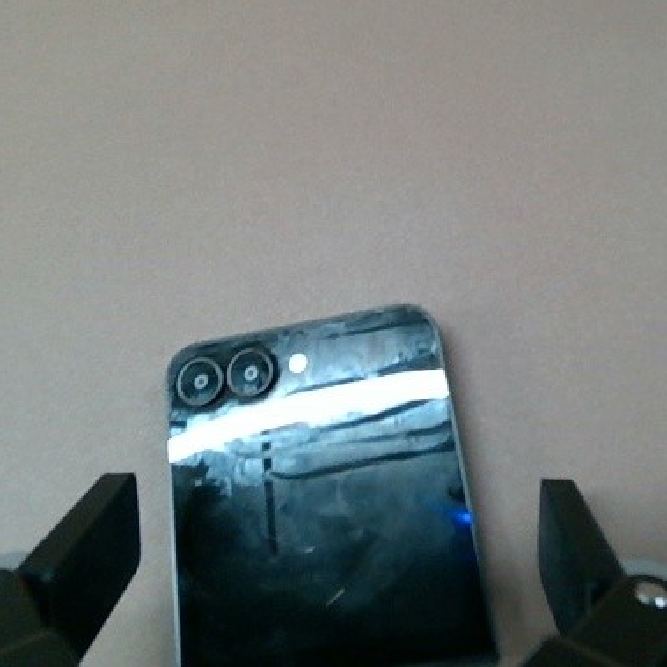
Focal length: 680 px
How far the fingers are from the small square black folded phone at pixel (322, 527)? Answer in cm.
0.9 cm
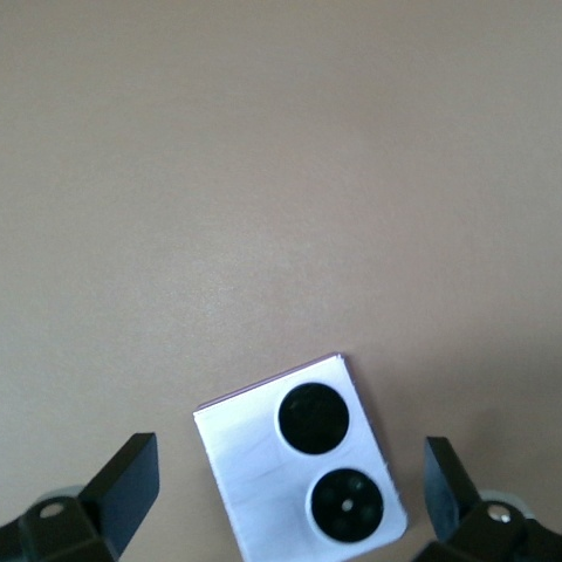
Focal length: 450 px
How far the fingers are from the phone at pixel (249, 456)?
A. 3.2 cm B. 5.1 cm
B.
